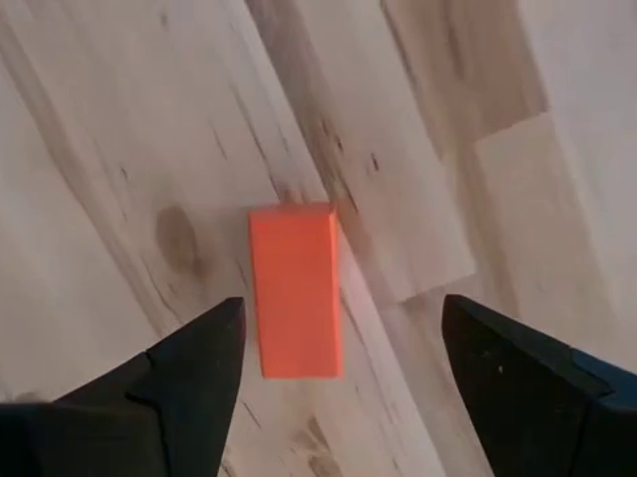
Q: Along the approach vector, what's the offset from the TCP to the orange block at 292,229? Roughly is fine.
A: 0.04 m
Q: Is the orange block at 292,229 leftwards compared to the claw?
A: yes
